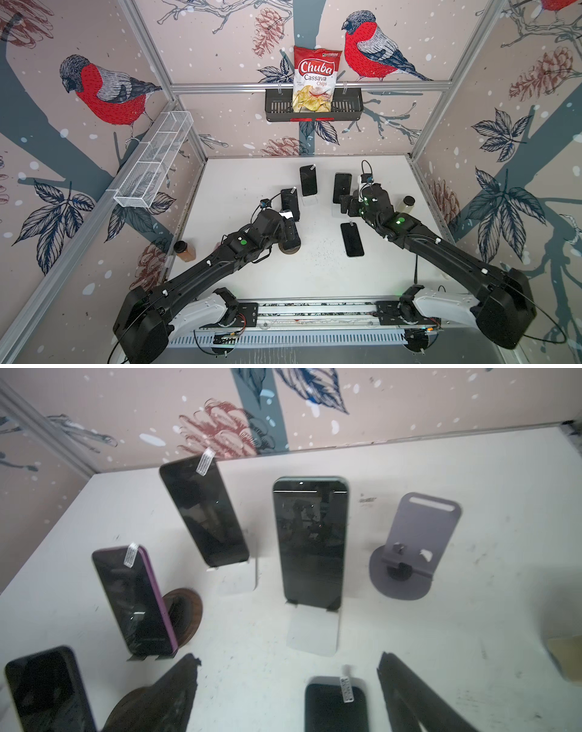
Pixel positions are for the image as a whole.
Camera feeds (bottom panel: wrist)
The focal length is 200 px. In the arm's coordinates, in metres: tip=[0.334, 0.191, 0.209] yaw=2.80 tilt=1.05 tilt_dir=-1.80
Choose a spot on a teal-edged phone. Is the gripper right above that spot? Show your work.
Teal-edged phone: at (311, 541)
Where the gripper would land: (318, 681)
Gap right in the picture: about 0.009 m, ignoring height (the point only appears left of the landing spot because of the viewpoint)
Gap up in the picture: about 0.110 m
Picture right, in the arm's axes = (cos(yaw), sin(yaw)) = (cos(2.80), sin(2.80)) = (-0.942, 0.335)
Picture up, in the arm's axes = (-sin(yaw), cos(yaw)) = (-0.335, -0.942)
Move = gap right * picture right + gap up * picture up = 0.009 * (-0.942, 0.335) + 0.110 * (-0.335, -0.942) = (-0.045, -0.101) m
Target = tip + move = (0.334, 0.191) + (-0.045, -0.101) = (0.289, 0.090) m
Distance to move = sqrt((-0.045)^2 + (-0.101)^2) = 0.111 m
Lined up (within 0.02 m)? 0.111 >= 0.02, so no
